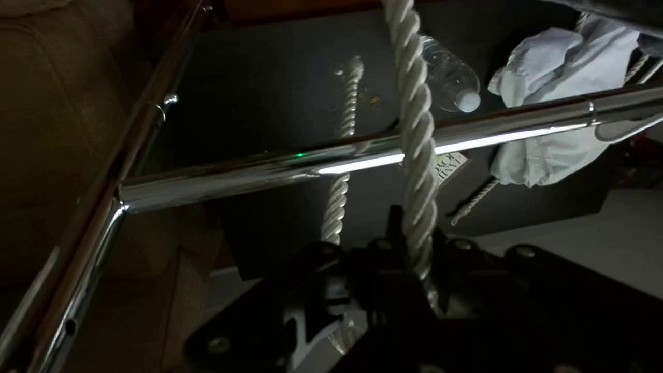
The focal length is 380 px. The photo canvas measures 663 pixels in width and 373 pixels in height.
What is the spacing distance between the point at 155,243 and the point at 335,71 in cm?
52.4

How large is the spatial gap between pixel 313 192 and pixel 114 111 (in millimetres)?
380

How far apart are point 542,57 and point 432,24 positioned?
185mm

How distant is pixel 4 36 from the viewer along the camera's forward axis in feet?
1.692

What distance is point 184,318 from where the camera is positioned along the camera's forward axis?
82.7 centimetres

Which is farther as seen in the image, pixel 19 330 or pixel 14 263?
pixel 14 263

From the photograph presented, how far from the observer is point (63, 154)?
2.015 feet

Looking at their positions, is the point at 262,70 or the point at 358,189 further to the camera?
the point at 358,189

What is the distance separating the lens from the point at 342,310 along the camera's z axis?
122 mm

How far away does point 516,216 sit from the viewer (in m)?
0.885

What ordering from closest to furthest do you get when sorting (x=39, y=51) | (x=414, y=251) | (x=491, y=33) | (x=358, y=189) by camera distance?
(x=414, y=251), (x=39, y=51), (x=491, y=33), (x=358, y=189)

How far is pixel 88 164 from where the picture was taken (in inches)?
24.87

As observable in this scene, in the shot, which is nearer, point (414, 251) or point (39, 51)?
point (414, 251)

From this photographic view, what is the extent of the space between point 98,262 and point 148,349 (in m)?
0.630

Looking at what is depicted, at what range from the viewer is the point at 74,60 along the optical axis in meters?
0.571

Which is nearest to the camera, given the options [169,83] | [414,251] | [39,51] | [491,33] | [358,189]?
[414,251]

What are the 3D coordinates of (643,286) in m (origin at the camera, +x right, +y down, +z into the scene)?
(0.929, 0.298, 1.146)

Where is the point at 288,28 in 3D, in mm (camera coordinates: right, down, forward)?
(-71, -245, 581)

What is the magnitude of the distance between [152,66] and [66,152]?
1.154 feet

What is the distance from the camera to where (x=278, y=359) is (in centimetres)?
9.0

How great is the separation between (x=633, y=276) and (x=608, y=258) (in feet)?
0.278

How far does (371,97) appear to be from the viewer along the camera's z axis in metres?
0.671

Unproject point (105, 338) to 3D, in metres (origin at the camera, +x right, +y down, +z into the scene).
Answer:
(-0.442, 0.290, 0.732)
